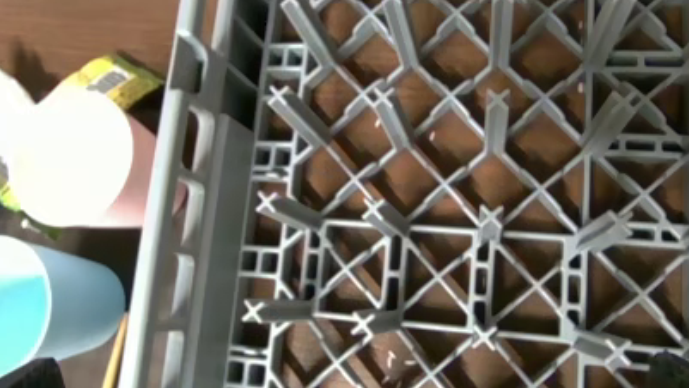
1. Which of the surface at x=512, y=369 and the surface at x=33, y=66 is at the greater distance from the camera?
The surface at x=33, y=66
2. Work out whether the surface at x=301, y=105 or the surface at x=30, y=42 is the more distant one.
The surface at x=30, y=42
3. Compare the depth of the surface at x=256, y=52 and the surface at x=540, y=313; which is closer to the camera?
The surface at x=540, y=313
